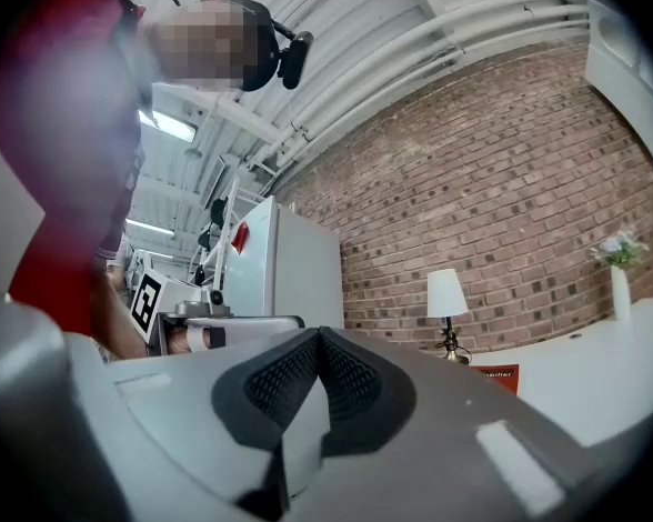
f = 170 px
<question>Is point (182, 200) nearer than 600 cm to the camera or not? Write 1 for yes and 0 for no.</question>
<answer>1</answer>
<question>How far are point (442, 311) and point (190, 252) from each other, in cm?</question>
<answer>607.2 cm</answer>
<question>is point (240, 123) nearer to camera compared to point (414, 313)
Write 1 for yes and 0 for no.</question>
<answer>0</answer>
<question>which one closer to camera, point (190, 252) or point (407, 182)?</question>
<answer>Point (407, 182)</answer>
